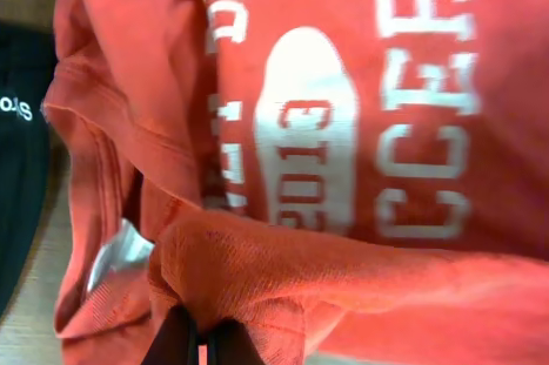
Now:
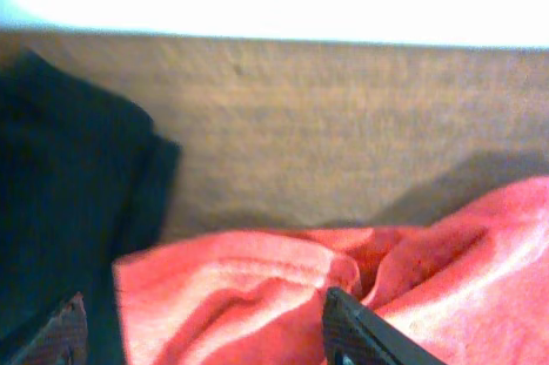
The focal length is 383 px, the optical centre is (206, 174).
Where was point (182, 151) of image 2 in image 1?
out of view
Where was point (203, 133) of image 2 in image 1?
out of view
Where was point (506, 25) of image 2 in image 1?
out of view
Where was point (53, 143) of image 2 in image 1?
out of view
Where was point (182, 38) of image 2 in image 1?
out of view
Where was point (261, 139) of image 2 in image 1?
out of view
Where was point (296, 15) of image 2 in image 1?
out of view
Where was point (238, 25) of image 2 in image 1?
out of view
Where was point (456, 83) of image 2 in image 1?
out of view
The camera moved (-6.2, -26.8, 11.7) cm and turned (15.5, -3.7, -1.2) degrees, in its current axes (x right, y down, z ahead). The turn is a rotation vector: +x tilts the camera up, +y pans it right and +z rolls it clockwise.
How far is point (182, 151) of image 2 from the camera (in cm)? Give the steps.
In image 1: out of view, so can't triangulate
Depth ≈ 15.3 cm
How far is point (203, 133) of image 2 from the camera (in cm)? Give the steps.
In image 1: out of view, so can't triangulate
Depth ≈ 15.5 cm
